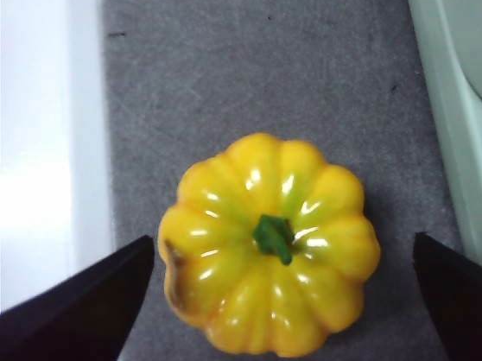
The fingertips lie closer to one of the white strip and the pumpkin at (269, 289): the pumpkin.
